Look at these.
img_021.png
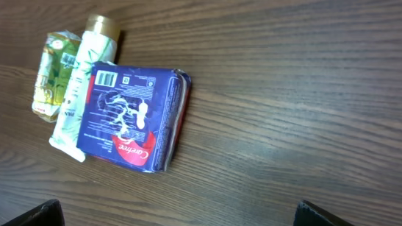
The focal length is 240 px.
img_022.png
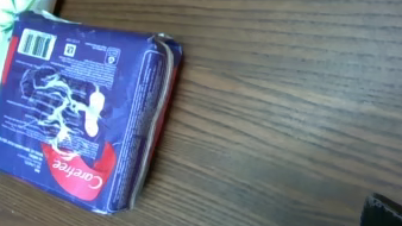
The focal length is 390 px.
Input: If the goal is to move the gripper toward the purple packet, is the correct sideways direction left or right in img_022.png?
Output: Left
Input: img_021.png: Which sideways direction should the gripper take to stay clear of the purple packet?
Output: Right
